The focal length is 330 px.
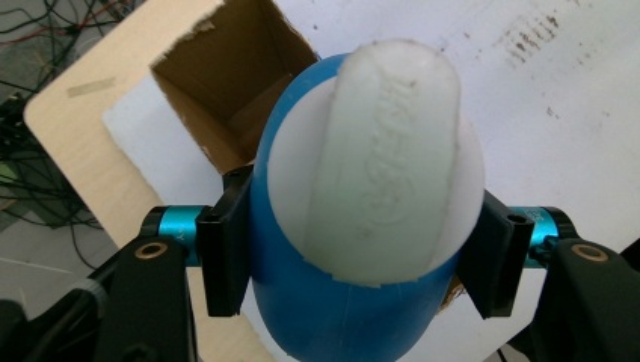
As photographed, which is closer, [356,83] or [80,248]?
[356,83]

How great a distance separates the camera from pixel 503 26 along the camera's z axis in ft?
1.204

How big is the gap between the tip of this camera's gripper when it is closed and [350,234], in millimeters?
48

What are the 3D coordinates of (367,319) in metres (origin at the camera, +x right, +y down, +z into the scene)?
(0.012, 0.035, 0.084)

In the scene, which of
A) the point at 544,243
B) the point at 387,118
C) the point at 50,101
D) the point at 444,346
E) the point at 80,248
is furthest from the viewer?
the point at 80,248

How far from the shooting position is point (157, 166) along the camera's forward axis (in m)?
0.381

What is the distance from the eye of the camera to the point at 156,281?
0.207 ft

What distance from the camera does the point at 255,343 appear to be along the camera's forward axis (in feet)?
1.219

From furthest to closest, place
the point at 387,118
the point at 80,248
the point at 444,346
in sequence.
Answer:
1. the point at 80,248
2. the point at 444,346
3. the point at 387,118

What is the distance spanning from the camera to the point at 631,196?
349mm

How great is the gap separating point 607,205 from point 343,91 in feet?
1.385

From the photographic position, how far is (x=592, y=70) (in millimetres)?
358

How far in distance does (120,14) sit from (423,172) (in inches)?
55.60

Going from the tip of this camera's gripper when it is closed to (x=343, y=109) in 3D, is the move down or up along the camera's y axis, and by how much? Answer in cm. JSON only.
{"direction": "up", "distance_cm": 2.1}

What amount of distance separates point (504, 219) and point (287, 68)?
0.312 meters

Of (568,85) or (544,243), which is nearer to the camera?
(544,243)

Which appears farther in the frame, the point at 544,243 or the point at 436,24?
the point at 436,24

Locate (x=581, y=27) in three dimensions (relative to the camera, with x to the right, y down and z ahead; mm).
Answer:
(290, -170, 360)

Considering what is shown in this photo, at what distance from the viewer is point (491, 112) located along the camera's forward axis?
363mm

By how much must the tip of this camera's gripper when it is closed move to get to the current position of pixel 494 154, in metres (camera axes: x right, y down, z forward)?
(0.183, -0.037, 0.247)

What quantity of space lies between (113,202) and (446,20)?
17.57 inches

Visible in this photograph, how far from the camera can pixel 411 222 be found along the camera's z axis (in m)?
0.065

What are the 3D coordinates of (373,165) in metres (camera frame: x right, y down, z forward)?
(0.010, -0.003, 0.063)

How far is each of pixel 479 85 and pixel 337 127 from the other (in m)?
0.363

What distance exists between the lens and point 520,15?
36.6 cm

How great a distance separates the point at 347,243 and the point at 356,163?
0.016 m

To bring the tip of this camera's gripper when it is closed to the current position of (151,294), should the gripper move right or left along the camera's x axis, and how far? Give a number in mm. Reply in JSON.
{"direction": "left", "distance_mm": 40}
